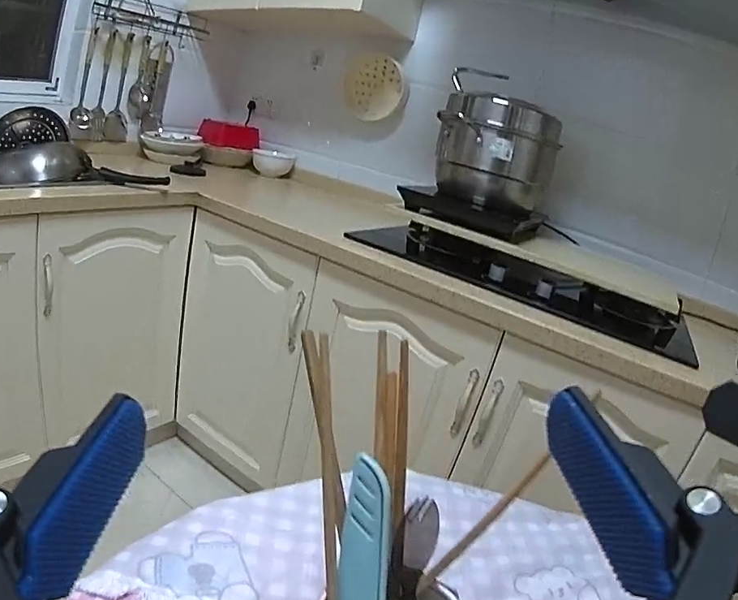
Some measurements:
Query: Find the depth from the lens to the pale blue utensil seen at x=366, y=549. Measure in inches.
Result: ~9.1 inches.
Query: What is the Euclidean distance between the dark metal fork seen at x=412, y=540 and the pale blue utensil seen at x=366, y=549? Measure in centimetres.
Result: ~3.1 centimetres.
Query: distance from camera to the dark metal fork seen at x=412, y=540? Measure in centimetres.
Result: ~24.9 centimetres.
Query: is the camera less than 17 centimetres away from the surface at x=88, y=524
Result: Yes.
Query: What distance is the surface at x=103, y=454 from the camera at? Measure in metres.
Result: ~0.091 metres.
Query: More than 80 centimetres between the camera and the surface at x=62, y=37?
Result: Yes.
